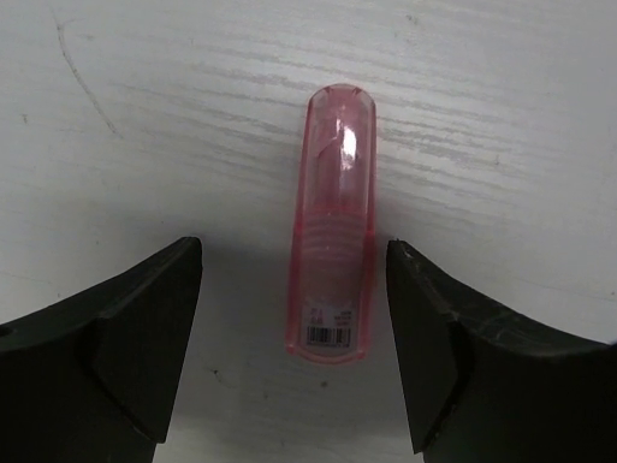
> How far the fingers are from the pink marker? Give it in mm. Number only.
16
